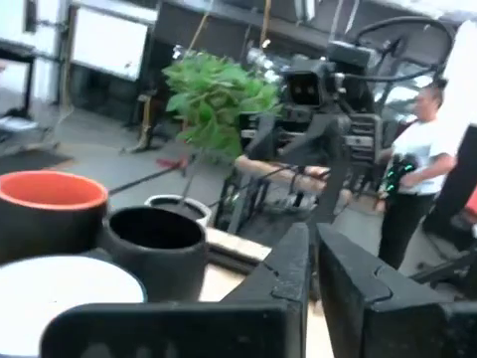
**Question:** so is the black mug at x=42, y=212 left of the tool tip or what
Answer yes or no.
**Answer:** Yes.

**Question:** What distance is the black mug at x=42, y=212 from the camera at?
**Answer:** 0.259 m.

